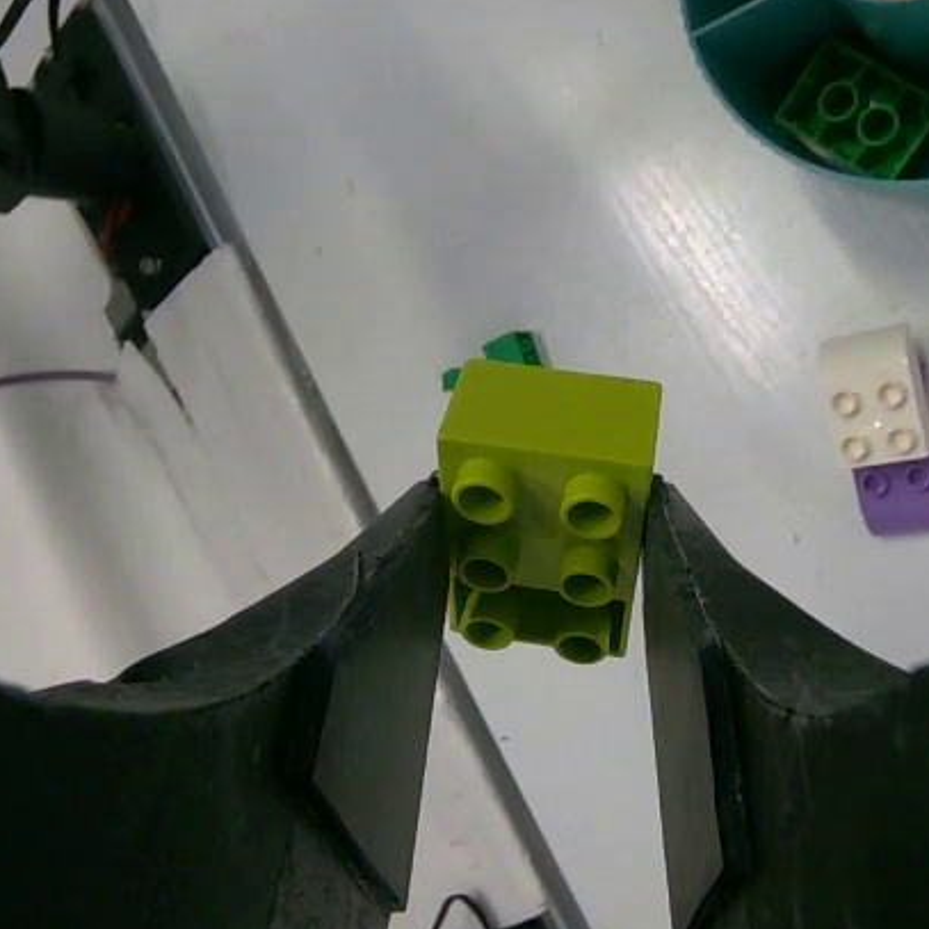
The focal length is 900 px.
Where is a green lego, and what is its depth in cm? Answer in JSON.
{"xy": [850, 108], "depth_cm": 30.7}
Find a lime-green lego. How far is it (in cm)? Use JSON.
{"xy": [546, 450], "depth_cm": 12.6}
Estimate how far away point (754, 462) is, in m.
0.375
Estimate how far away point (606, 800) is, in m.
0.424
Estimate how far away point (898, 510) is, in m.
0.332
